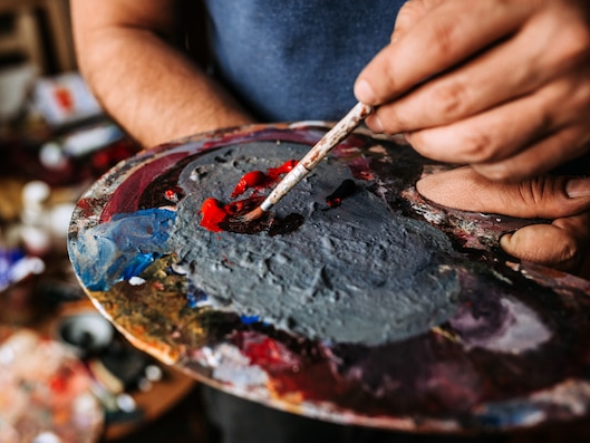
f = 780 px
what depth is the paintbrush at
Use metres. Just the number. 0.414
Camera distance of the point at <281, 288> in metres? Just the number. 0.380
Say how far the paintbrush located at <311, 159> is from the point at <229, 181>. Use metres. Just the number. 0.059
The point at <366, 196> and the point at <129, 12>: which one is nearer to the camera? point at <366, 196>
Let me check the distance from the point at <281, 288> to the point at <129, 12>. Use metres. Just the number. 0.303
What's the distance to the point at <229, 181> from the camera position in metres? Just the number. 0.452
